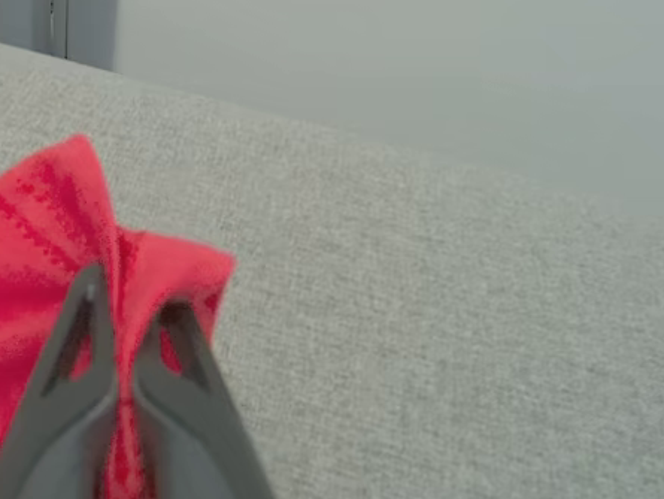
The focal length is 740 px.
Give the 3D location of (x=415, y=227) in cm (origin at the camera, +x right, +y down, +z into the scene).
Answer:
(2.7, -0.8, 27.1)

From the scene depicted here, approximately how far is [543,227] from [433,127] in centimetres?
35.7

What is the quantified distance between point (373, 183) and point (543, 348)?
78 mm

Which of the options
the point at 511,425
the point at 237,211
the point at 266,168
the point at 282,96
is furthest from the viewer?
the point at 282,96

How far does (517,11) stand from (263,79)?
185 millimetres

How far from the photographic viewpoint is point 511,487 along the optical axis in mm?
212

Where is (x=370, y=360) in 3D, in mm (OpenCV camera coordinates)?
(10, 31, 223)

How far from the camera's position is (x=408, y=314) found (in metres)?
0.240

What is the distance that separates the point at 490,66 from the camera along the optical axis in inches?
23.44

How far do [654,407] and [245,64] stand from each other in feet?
1.416

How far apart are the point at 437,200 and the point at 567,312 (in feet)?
0.181

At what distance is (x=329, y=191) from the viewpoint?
0.270 metres

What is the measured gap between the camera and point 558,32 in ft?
1.877

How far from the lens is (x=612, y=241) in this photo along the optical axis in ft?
0.977

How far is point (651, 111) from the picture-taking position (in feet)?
2.034

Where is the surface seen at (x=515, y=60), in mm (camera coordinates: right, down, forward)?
(127, -137, 591)

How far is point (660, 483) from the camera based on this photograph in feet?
0.754

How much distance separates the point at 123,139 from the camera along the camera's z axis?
255 mm

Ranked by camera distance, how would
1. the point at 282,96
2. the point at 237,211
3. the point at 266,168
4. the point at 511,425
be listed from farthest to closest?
the point at 282,96, the point at 266,168, the point at 237,211, the point at 511,425

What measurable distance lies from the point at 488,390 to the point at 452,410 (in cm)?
1.4

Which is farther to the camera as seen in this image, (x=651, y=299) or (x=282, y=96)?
(x=282, y=96)
